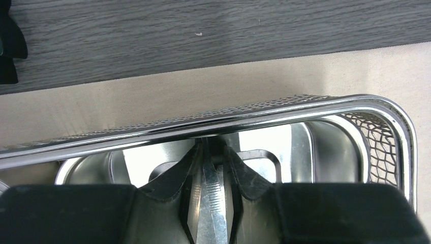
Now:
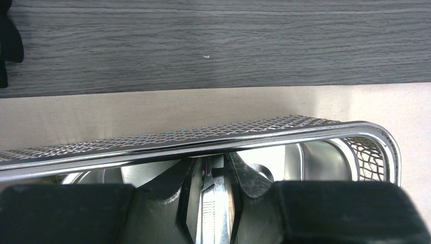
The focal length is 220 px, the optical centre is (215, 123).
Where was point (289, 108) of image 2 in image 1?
[294, 81]
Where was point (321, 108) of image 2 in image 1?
[332, 79]
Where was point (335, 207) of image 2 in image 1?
on the gripper
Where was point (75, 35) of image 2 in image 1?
[70, 26]
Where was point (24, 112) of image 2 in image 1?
[34, 105]
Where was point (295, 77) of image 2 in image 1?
[298, 46]
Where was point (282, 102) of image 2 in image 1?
[285, 75]
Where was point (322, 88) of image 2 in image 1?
[332, 56]
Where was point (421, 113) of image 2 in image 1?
out of view
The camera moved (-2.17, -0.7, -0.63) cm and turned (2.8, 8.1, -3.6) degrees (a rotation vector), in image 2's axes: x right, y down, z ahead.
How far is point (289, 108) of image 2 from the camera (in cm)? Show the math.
In image 1: (294, 81)
Lens distortion: small
With the camera's turn undone = (294, 81) rotated by (-2.8, -8.1, 3.6) degrees = (262, 97)
Disparity in x = 262 - 289 = -27 px
Pixels from centre = 262 - 215 = 47 px
Depth = (focal length × move right - pixels from centre × move ahead) / disparity = (220 × (-2.17) - 47 × (-0.63)) / (-27) = (-477.4 - (-29.61)) / (-27) = -447.79 / (-27) = 16.6 cm
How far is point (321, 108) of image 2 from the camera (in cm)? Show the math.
In image 1: (332, 79)
Lens distortion: small
With the camera's turn undone = (332, 79) rotated by (-2.8, -8.1, 3.6) degrees = (296, 98)
Disparity in x = 296 - 321 = -25 px
Pixels from centre = 296 - 215 = 81 px
Depth = (focal length × move right - pixels from centre × move ahead) / disparity = (220 × (-2.17) - 81 × (-0.63)) / (-25) = (-477.4 - (-51.03)) / (-25) = -426.37 / (-25) = 17.1 cm
